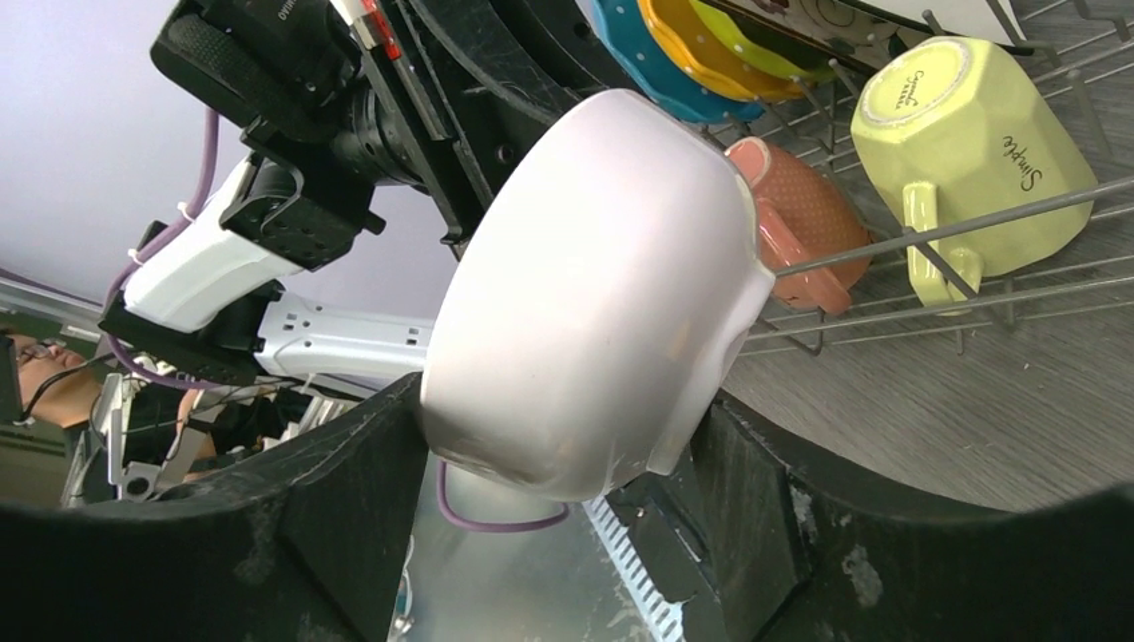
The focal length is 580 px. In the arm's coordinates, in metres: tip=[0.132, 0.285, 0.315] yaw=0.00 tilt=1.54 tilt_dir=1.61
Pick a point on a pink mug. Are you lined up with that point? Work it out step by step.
Pink mug: pixel (813, 228)
Where the gripper would land if lowered straight down: (996, 576)
Gap right in the image ≈ 0.010 m (measured in the arm's xy plane; from this camera angle, the point appears left of the landing spot)
Gap up in the image ≈ 0.177 m
Image right, in the arm's axes = (cos(yaw), sin(yaw)) = (cos(0.00), sin(0.00)) = (1.000, 0.000)
Image up, in the arm's axes = (-sin(yaw), cos(yaw)) = (0.000, 1.000)
Move = gap right × image right + gap up × image up = 0.010 × (1.000, 0.000) + 0.177 × (0.000, 1.000) = (0.010, 0.177) m
Goal = tip + move = (0.132, 0.285) + (0.010, 0.177) = (0.142, 0.462) m
Length of the move = √(0.010² + 0.177²) = 0.177 m
Lined up (within 0.02 m)? 0.177 ≥ 0.02, so no
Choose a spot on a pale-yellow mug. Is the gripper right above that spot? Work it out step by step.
Pale-yellow mug: pixel (966, 147)
Where the gripper would land if lowered straight down: (996, 576)
Gap right in the image ≈ 0.094 m (measured in the arm's xy plane; from this camera angle, the point appears left of the landing spot)
Gap up in the image ≈ 0.143 m
Image right, in the arm's axes = (cos(yaw), sin(yaw)) = (cos(0.00), sin(0.00)) = (1.000, 0.000)
Image up, in the arm's axes = (-sin(yaw), cos(yaw)) = (0.000, 1.000)
Move = gap right × image right + gap up × image up = 0.094 × (1.000, 0.000) + 0.143 × (0.000, 1.000) = (0.094, 0.143) m
Goal = tip + move = (0.132, 0.285) + (0.094, 0.143) = (0.226, 0.428) m
Length of the move = √(0.094² + 0.143²) = 0.171 m
Lined up (within 0.02 m)? 0.171 ≥ 0.02, so no
